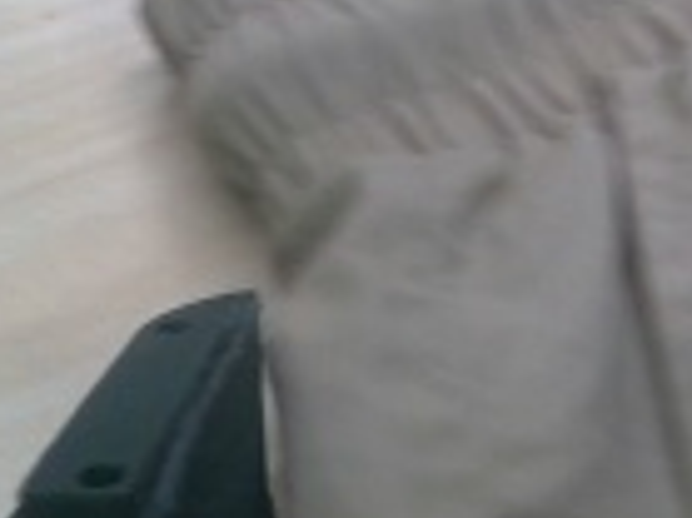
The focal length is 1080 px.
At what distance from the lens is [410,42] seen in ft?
0.484

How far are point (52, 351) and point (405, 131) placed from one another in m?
0.052

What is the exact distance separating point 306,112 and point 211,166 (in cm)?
1.7

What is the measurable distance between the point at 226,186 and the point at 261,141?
0.039 ft

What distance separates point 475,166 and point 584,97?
0.025m

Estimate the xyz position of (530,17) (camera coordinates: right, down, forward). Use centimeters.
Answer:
(2.7, -3.5, 15.8)

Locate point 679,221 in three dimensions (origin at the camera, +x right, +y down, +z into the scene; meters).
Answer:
(0.042, -0.005, 0.133)

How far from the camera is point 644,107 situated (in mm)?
151

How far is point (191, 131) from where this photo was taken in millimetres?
149

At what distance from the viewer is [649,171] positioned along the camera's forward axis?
14.0 cm

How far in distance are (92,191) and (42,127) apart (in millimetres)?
13

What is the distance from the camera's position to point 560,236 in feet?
0.421

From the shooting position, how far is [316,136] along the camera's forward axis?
137 millimetres

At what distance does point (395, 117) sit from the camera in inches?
5.62

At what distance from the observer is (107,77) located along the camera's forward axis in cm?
15.9

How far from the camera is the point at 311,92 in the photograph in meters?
0.138

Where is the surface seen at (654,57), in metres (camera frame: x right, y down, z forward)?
(0.046, -0.030, 0.160)
